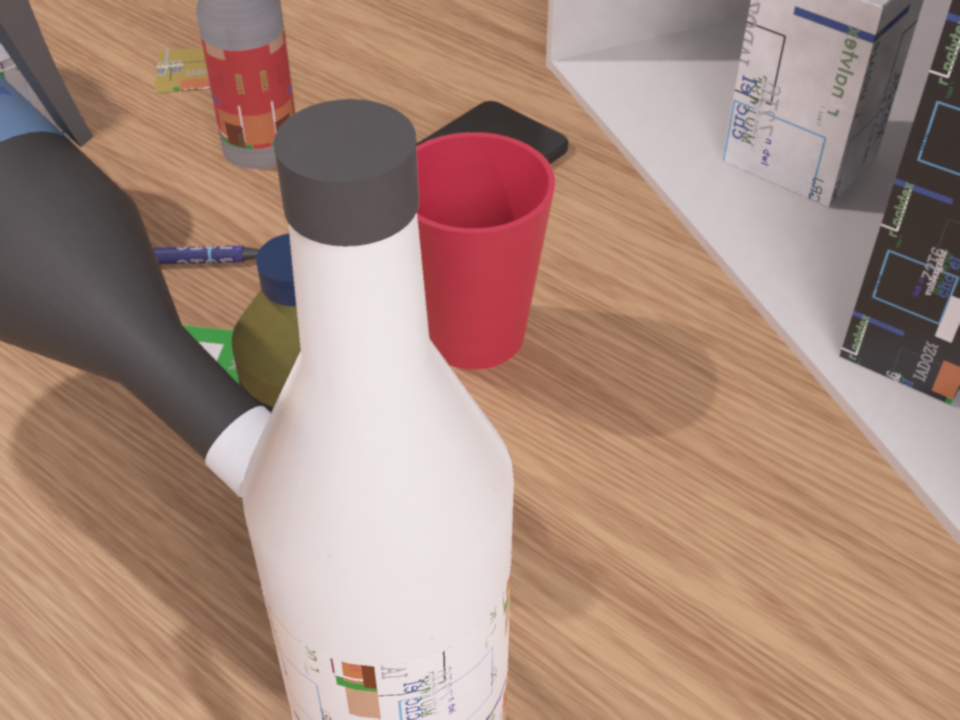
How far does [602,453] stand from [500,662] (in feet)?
0.710

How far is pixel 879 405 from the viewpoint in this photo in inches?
23.18

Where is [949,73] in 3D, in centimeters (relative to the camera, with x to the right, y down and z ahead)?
(19.5, -11.9, 48.5)

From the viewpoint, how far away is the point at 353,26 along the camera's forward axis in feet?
2.818

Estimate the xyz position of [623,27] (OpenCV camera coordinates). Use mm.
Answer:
(100, -233, 818)

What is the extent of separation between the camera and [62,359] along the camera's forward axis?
0.440 m

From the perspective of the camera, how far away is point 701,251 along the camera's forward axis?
68.3 cm

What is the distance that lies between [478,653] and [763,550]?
0.753 feet

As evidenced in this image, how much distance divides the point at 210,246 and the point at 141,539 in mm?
198

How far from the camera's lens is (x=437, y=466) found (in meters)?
0.295

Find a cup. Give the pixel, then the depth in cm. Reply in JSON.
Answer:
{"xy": [482, 262], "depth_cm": 55.0}

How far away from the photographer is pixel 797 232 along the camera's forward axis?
2.243ft

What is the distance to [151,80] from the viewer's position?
0.808m

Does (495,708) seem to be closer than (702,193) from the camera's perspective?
Yes

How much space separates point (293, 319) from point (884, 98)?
0.405 metres

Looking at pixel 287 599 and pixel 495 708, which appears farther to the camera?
pixel 495 708

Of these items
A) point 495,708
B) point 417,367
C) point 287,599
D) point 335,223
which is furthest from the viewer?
point 495,708

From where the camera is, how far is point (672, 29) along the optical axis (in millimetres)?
837
